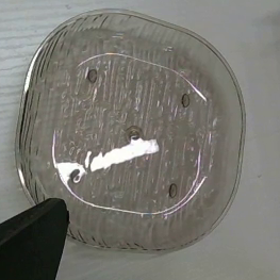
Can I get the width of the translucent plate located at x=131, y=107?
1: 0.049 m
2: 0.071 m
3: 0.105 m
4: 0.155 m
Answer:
4
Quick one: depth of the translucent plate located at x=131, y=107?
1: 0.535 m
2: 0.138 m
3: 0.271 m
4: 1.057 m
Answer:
3
